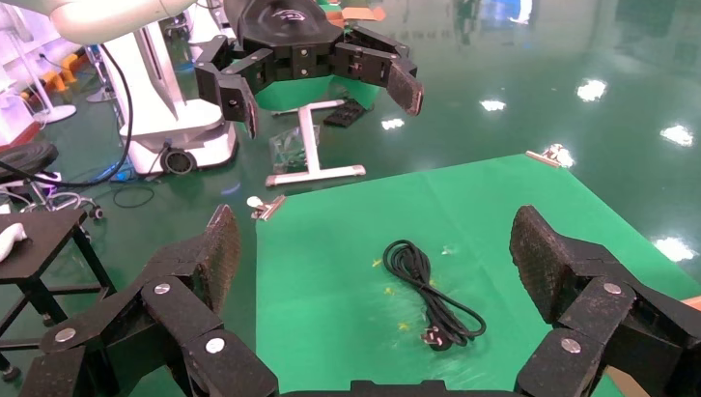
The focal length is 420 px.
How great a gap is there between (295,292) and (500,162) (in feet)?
1.72

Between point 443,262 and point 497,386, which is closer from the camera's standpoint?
point 497,386

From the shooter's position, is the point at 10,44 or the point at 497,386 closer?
the point at 497,386

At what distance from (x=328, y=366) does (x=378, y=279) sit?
0.16m

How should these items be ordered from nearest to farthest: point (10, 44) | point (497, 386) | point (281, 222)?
point (497, 386) → point (281, 222) → point (10, 44)

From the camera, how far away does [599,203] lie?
0.75 m

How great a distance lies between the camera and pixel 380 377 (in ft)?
1.63

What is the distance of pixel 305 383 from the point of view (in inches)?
19.53

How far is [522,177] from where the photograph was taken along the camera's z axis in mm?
837

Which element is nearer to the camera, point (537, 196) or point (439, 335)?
point (439, 335)

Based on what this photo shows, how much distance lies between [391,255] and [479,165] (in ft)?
1.10

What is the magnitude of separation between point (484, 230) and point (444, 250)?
0.09 m

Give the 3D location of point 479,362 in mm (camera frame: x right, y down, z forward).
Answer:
(154, 196, 506)

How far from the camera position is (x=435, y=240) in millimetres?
692

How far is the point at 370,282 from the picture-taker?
62.4cm

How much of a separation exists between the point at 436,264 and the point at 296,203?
0.30 metres

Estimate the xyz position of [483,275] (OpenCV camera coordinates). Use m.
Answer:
(0.194, 0.113, 0.621)

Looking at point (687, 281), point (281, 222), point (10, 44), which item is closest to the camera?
point (687, 281)

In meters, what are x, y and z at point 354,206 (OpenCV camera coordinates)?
(0.007, 0.014, 0.786)

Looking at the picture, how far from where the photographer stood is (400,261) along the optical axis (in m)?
0.65

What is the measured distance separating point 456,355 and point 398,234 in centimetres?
24.0

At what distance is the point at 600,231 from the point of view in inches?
27.17

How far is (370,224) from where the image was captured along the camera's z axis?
2.422ft
